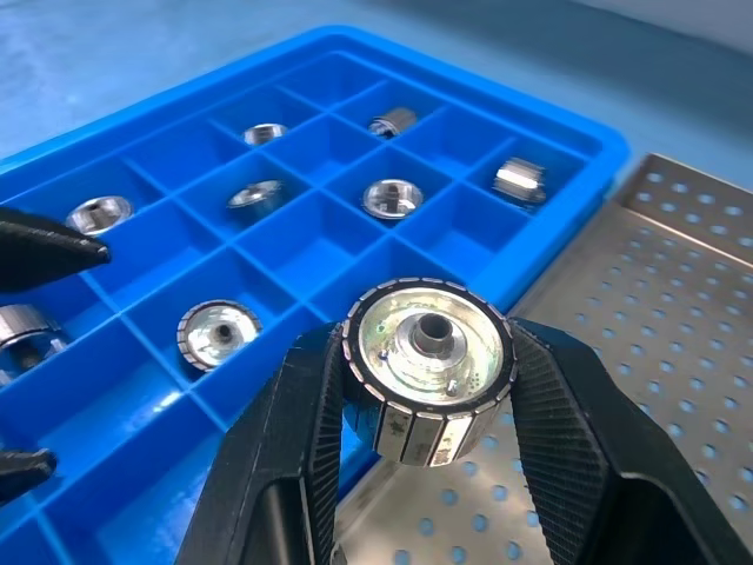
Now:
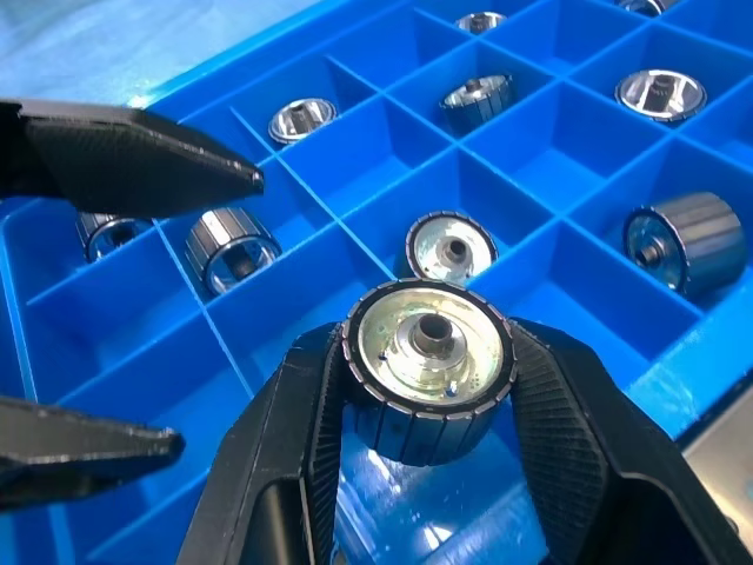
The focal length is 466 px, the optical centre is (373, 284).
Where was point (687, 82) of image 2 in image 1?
[412, 190]
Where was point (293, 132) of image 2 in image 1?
[90, 228]
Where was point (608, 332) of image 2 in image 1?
hidden
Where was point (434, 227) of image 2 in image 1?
[207, 314]
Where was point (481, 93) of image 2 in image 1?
[261, 195]
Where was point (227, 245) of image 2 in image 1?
[12, 340]
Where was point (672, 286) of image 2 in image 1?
hidden
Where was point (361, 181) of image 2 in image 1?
[159, 269]
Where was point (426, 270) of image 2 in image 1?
[200, 351]
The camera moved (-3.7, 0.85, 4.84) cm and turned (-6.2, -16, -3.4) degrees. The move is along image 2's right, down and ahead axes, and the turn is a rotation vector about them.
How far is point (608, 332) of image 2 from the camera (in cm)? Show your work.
Same point in image 1: hidden, so can't triangulate
Depth by eye: about 16.2 cm
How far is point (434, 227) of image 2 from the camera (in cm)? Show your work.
Same point in image 1: (207, 314)
Lens distortion: small
Without the rotation = (207, 314) rotated by (6.2, 16, 3.4) degrees = (344, 257)
Disparity in x = 344 - 434 = -90 px
Pixels from centre = 344 - 373 = -29 px
Depth = (focal length * move right - pixels from centre * move ahead) / disparity = (466 * (-3.7) - (-29) * 4.84) / (-90) = (-1724.2 - (-140.36)) / (-90) = -1583.84 / (-90) = 17.6 cm
